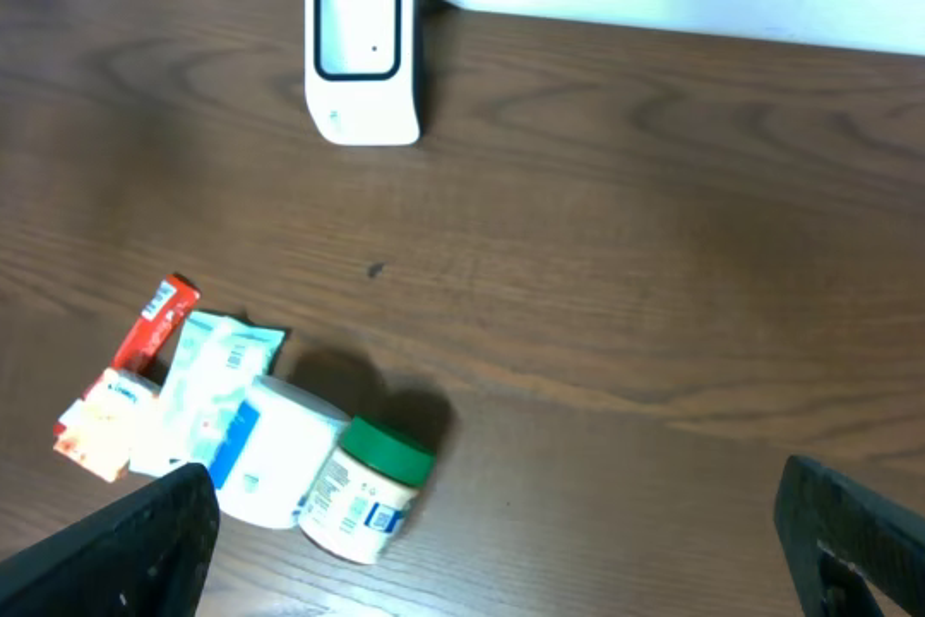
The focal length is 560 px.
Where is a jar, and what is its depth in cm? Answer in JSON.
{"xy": [372, 479], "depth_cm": 36.8}
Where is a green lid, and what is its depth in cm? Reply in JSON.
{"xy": [375, 444], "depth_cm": 37.7}
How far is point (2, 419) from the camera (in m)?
0.469
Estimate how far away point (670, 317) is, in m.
0.440
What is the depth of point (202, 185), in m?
0.506
